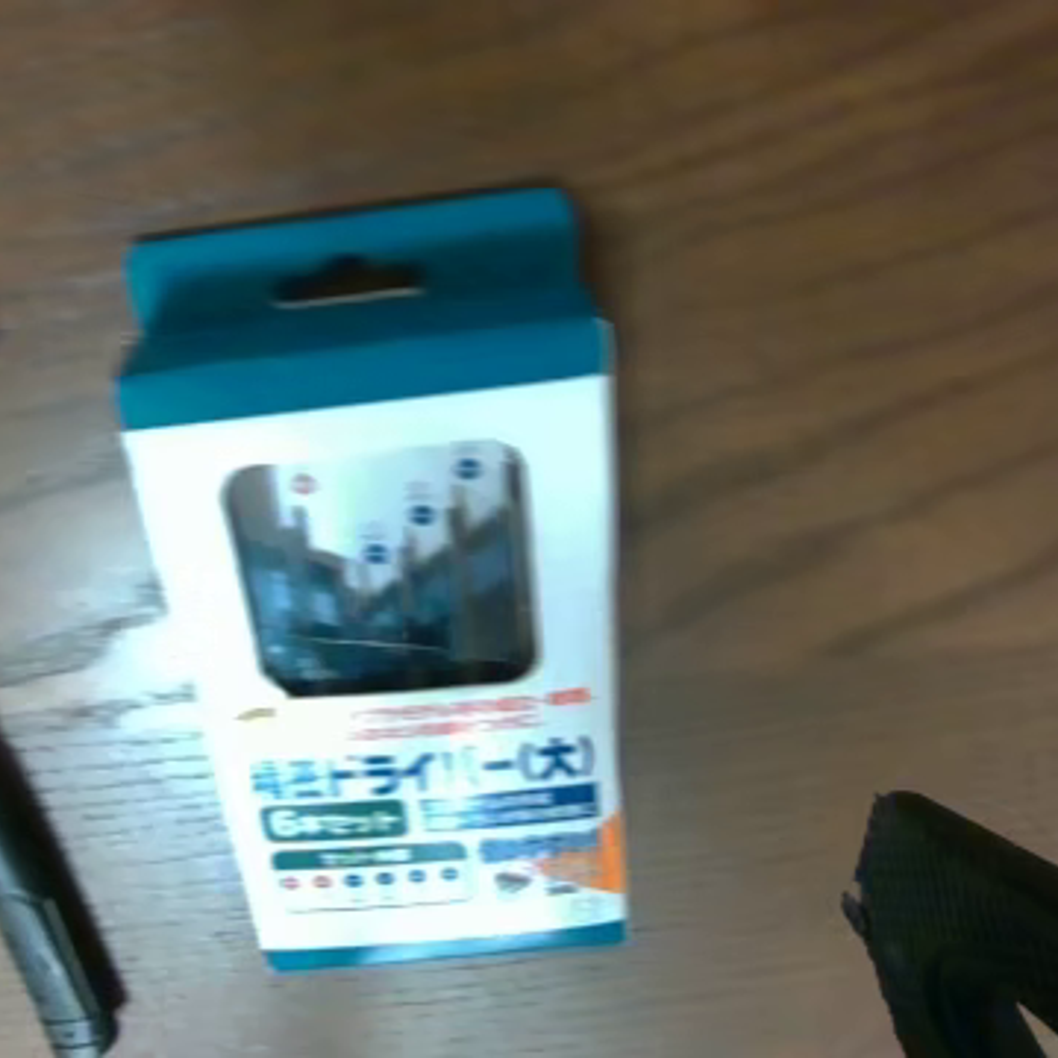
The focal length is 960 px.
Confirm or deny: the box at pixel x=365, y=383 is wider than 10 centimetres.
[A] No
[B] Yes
[A] No
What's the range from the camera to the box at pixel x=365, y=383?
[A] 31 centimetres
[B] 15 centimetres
[B] 15 centimetres
